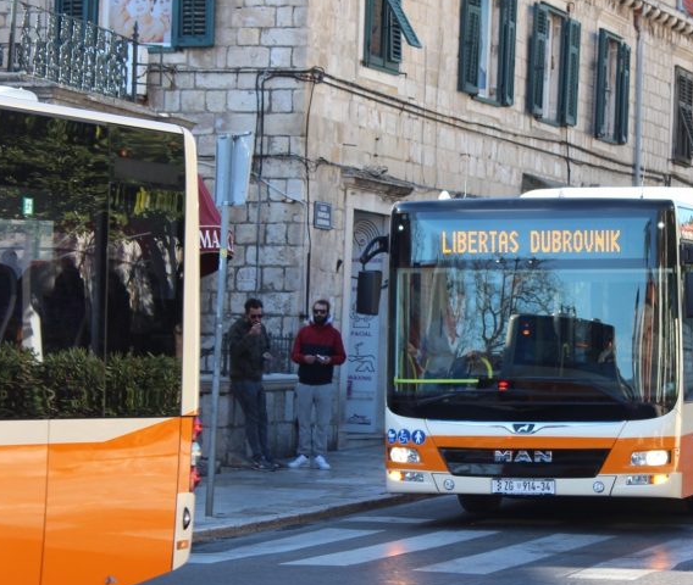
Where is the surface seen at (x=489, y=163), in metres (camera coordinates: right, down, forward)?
(2.13, -1.91, 28.91)

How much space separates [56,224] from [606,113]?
2553 cm

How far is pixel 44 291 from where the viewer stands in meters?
8.59

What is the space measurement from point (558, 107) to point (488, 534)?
1683cm

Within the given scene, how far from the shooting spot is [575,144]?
32.0m

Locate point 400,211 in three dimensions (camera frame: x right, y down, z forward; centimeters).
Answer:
(44, -66, 1586)

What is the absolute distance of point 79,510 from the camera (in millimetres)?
8709

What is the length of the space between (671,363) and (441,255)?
203 centimetres

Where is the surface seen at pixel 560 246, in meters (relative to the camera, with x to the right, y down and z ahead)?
(1.70, -0.36, 15.47)

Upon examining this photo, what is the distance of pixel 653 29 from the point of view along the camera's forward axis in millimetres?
35519

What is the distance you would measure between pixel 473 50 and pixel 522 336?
43.5ft

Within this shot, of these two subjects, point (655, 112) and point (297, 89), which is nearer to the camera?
point (297, 89)

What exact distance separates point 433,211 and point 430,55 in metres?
11.4

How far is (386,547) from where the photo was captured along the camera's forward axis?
1430cm

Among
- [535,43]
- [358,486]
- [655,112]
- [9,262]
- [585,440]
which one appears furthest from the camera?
[655,112]

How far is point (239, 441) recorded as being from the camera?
20752 millimetres

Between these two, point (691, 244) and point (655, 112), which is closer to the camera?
point (691, 244)

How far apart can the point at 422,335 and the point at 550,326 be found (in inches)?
41.2

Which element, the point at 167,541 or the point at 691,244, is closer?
the point at 167,541

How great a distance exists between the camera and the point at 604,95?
33.1 m

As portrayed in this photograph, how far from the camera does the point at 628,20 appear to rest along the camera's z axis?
3433 cm

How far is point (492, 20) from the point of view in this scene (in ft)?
95.2

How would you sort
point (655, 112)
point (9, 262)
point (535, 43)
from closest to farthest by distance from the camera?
1. point (9, 262)
2. point (535, 43)
3. point (655, 112)
